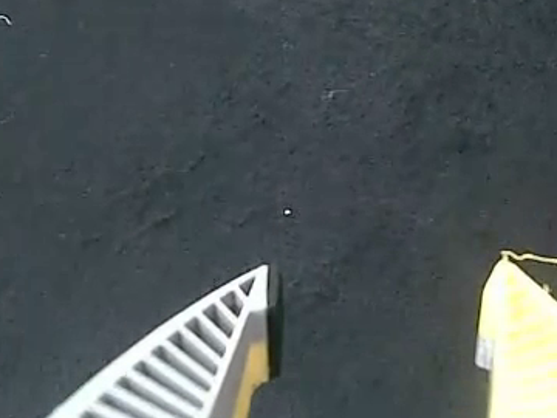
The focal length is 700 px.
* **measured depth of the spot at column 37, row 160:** 29.0 centimeters
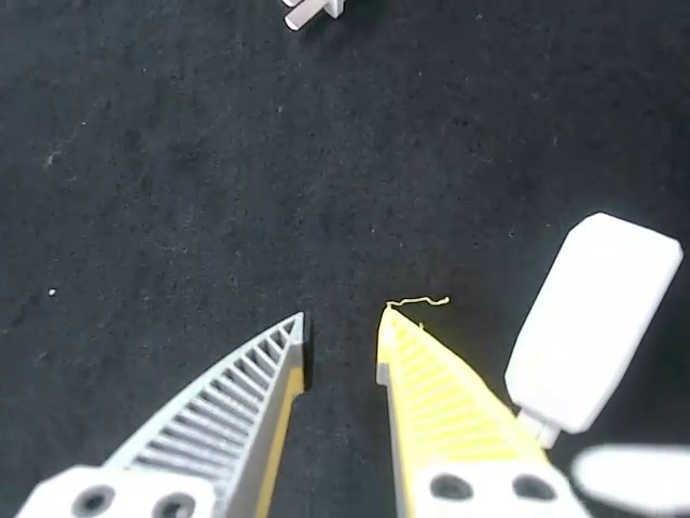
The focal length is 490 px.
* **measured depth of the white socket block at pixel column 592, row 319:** 11.3 centimeters
